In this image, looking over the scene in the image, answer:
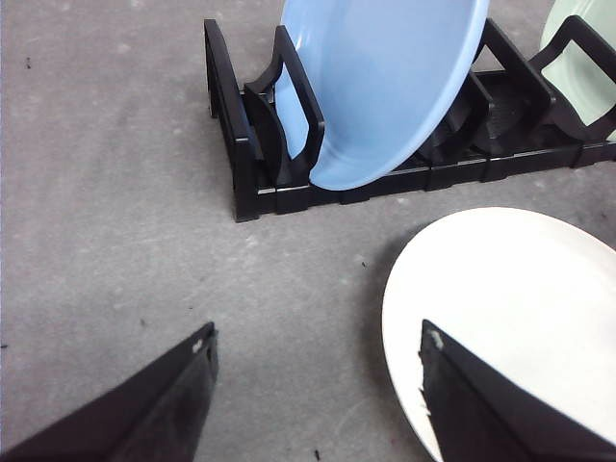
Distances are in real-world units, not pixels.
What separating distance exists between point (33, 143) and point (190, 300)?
17.7cm

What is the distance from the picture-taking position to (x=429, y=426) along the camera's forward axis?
234 millimetres

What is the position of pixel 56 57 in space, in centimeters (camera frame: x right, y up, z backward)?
(-22.9, 15.0, -38.0)

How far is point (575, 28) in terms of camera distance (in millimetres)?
390

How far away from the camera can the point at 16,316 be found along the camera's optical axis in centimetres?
25.4

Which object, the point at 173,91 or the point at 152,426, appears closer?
the point at 152,426

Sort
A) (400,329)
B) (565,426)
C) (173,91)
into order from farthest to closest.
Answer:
1. (173,91)
2. (400,329)
3. (565,426)

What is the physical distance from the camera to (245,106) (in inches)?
13.92

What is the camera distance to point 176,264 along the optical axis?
28.7 centimetres

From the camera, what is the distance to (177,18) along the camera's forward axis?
0.436m

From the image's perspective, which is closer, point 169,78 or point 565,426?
point 565,426

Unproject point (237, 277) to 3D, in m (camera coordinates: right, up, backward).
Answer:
(-0.055, -0.031, -0.288)

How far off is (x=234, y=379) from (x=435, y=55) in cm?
21.1

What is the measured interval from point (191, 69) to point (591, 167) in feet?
1.225

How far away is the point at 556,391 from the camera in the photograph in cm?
27.3

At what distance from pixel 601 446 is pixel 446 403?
1.42 inches

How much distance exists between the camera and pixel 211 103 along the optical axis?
36.2 cm

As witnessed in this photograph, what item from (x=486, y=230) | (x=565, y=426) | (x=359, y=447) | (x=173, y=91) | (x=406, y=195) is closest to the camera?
(x=565, y=426)

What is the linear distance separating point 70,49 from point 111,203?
0.592 feet

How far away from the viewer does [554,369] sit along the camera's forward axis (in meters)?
0.281

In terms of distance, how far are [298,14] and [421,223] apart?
0.193 meters

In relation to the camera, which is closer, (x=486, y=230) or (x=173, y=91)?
(x=486, y=230)

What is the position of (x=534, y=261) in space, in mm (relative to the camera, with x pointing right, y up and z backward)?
(157, -23, -323)
